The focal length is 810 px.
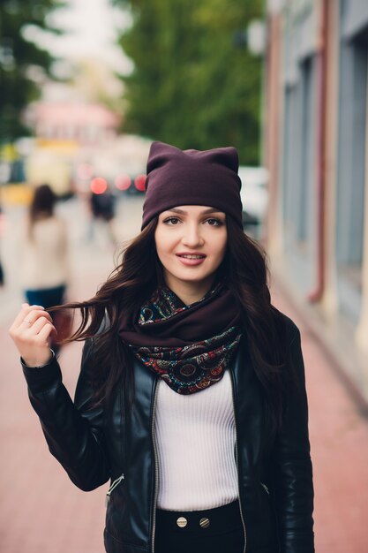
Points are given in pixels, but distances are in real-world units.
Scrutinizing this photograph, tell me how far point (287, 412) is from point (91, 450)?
0.52 metres

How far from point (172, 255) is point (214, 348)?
0.26 m

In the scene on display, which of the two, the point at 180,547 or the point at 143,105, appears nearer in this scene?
the point at 180,547

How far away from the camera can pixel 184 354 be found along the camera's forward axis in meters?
2.08

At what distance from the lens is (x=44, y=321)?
2010 millimetres

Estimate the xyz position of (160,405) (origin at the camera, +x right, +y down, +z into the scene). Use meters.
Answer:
(-0.06, 0.33, 2.09)

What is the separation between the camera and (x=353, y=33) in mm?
9938

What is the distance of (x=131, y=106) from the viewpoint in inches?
1583

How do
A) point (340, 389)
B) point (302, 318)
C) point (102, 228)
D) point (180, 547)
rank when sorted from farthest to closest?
point (102, 228), point (302, 318), point (340, 389), point (180, 547)

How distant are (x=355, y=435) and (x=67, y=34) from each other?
4199cm

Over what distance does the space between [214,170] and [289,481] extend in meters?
0.84

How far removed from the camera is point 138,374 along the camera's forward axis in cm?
212

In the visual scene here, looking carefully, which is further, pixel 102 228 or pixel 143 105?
pixel 143 105

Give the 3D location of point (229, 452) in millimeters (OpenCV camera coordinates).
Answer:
(116, 455, 2105)

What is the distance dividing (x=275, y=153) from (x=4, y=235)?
28.0 feet

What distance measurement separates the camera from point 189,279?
2105 millimetres

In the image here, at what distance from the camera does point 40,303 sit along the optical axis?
7.36 meters

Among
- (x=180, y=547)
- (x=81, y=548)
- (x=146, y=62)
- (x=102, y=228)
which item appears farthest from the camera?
(x=146, y=62)

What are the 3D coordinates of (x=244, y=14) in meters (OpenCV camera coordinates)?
(1.65, -7.07, 22.02)

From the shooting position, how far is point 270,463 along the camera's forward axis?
219cm

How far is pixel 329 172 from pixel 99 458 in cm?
921

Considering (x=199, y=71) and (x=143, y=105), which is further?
(x=143, y=105)

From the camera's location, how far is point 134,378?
6.96 ft
